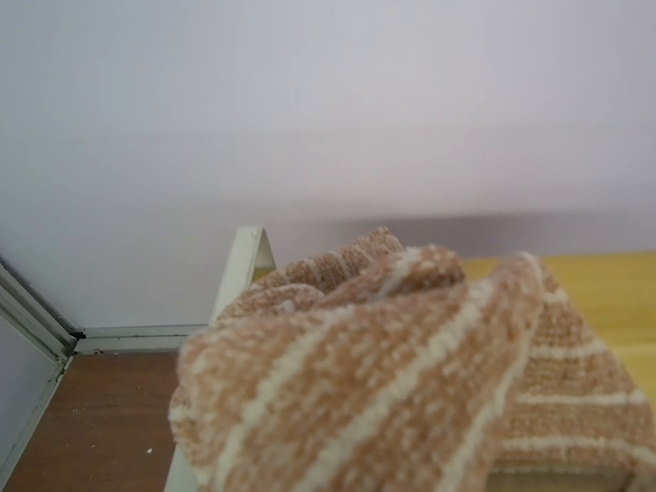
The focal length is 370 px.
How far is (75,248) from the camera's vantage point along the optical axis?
49.7cm

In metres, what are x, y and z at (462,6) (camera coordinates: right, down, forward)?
(0.109, -0.177, 0.296)

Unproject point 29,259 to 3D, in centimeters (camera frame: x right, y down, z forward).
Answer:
(-37.8, 1.7, 51.4)

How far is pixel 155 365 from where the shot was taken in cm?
54.7

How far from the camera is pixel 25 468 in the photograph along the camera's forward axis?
0.474 meters

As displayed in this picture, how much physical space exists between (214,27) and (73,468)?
48.7 cm

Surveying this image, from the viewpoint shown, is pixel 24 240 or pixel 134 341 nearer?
pixel 24 240

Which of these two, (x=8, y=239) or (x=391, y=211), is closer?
(x=391, y=211)

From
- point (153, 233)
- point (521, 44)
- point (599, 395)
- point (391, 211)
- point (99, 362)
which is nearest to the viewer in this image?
point (599, 395)

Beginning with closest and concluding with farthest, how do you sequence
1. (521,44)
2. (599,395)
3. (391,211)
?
(599,395)
(521,44)
(391,211)

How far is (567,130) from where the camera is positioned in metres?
0.346

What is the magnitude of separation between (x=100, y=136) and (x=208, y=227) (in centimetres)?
13.2

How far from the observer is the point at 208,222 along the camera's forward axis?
453mm

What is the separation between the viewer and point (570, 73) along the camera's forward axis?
1.036ft

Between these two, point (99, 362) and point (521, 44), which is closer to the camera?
point (521, 44)

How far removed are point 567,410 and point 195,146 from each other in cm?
38.2

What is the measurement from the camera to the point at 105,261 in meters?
0.509

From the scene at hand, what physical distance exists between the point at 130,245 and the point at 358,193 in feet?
0.958

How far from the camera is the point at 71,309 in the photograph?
0.579 m

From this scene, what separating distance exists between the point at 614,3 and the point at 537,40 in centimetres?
5.9

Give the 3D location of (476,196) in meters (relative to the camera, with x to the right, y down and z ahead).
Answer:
(0.166, -0.050, 0.401)

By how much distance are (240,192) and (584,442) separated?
38.5 centimetres

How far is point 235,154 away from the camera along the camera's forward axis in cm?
39.2
